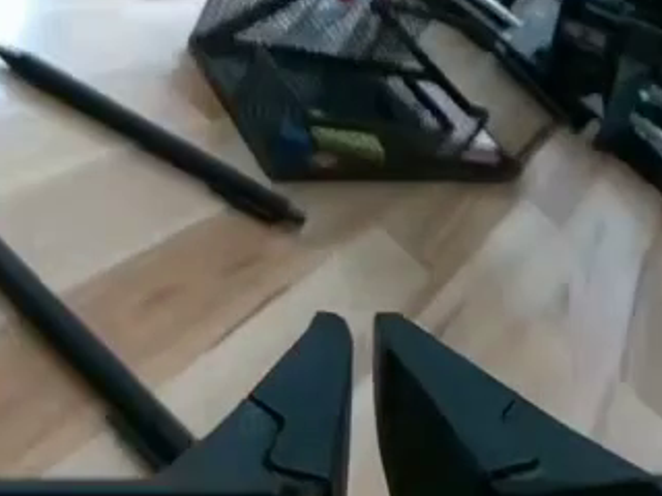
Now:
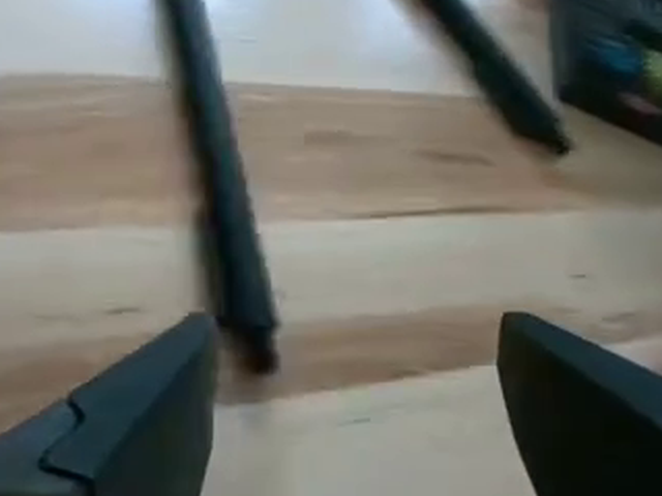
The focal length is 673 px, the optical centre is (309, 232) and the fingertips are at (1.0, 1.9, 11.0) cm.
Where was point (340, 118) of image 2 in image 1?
[155, 276]
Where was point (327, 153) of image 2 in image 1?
[163, 310]
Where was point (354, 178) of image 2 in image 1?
[192, 318]
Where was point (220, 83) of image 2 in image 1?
[55, 297]
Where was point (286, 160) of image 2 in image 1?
[139, 331]
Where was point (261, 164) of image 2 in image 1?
[124, 344]
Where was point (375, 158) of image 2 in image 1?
[196, 293]
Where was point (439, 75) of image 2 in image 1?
[193, 204]
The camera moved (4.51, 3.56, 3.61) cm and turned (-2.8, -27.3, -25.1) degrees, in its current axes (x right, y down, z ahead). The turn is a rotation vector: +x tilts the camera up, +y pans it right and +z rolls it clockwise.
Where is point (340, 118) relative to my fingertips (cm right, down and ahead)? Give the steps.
In image 1: (155, 276)
Lens distortion: small
Corrected for the turn = (155, 276) rotated by (2.8, 27.3, 25.1) degrees = (475, 245)
Disparity in x = 475 − 340 = 135 px
Pixels from centre = 475 − 309 = 166 px
Depth = (focal length × move right − pixels from centre × move ahead) ÷ disparity = (673 × 4.51 − 166 × 3.61) ÷ 135 = (3035.23 − 599.26) ÷ 135 = 2435.97 ÷ 135 = 18.0 cm
Right of the camera = (x − centre x) × depth ÷ focal length = (340 − 309) × 18.0 ÷ 673 = 0.8 cm
Down from the camera = (y − centre y) × depth ÷ focal length = (118 − 232) × 18.0 ÷ 673 = -3.0 cm
From the fingertips = (right, down, depth) − fingertips = (0.8, -3.0, 18.0) − (1.0, 1.9, 11.0) = (-0.2, -4.9, 7.0) cm
Between the fingers? no
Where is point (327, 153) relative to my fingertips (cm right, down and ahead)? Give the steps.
In image 1: (163, 310)
Lens distortion: small
Corrected for the turn = (163, 310) rotated by (2.8, 27.3, 25.1) degrees = (467, 279)
Disparity in x = 467 − 327 = 140 px
Pixels from centre = 467 − 309 = 158 px
Depth = (focal length × move right − pixels from centre × move ahead) ÷ disparity = (673 × 4.51 − 158 × 3.61) ÷ 140 = (3035.23 − 570.38) ÷ 140 = 2464.85 ÷ 140 = 17.6 cm
Right of the camera = (x − centre x) × depth ÷ focal length = (327 − 309) × 17.6 ÷ 673 = 0.5 cm
Down from the camera = (y − centre y) × depth ÷ focal length = (153 − 232) × 17.6 ÷ 673 = -2.1 cm
From the fingertips = (right, down, depth) − fingertips = (0.5, -2.1, 17.6) − (1.0, 1.9, 11.0) = (-0.5, -4.0, 6.6) cm
Between the fingers? no
